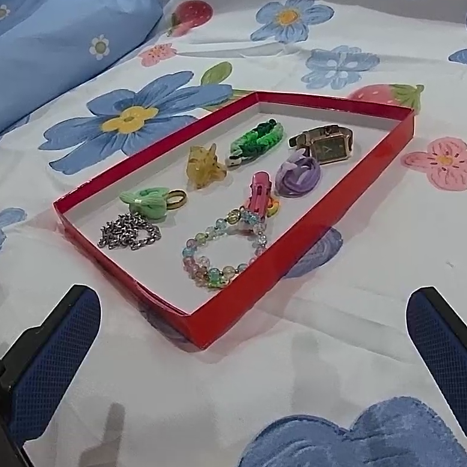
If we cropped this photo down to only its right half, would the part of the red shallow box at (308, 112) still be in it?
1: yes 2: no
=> 1: yes
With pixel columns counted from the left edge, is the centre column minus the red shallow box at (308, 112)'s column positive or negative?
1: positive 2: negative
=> 2: negative
